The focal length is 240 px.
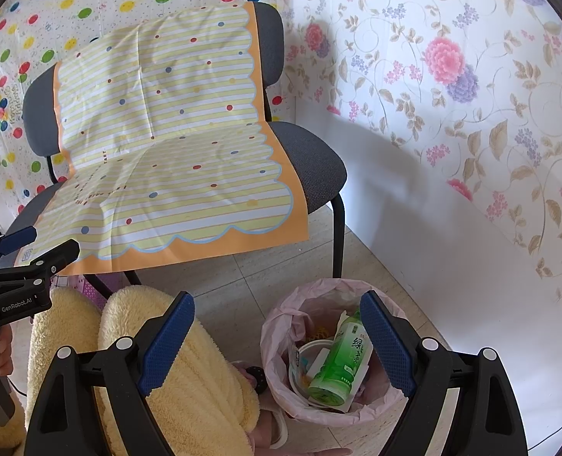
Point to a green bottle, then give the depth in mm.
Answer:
(340, 361), 340 mm

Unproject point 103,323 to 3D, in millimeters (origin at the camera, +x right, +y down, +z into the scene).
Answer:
(-244, 132, 239)

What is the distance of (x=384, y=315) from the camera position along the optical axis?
0.088 m

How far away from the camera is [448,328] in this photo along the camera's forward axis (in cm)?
55.9

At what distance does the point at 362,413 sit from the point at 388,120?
671mm

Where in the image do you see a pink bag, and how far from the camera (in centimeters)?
[284,311], 40.0 centimeters

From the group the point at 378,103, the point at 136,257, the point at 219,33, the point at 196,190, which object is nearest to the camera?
the point at 136,257

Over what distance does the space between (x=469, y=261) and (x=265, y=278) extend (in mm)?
628

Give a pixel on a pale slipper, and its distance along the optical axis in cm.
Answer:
[281, 425], 42.4 cm

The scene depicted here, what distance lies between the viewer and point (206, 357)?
288 millimetres

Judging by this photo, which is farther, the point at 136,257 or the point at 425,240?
the point at 425,240

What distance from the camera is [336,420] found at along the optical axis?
0.270m

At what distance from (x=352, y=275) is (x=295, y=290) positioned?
0.419 metres

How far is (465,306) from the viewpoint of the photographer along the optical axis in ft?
1.585

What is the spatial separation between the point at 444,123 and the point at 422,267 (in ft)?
1.376

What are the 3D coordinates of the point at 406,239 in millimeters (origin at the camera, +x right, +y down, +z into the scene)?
(384, 35, 656)

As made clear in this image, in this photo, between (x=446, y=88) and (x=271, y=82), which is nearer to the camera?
(x=446, y=88)

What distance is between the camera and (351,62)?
1.852ft

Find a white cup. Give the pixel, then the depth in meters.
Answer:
(307, 354), 0.423 meters

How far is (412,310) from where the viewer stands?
0.671 meters

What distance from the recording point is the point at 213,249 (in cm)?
30.8

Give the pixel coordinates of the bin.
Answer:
(334, 411)
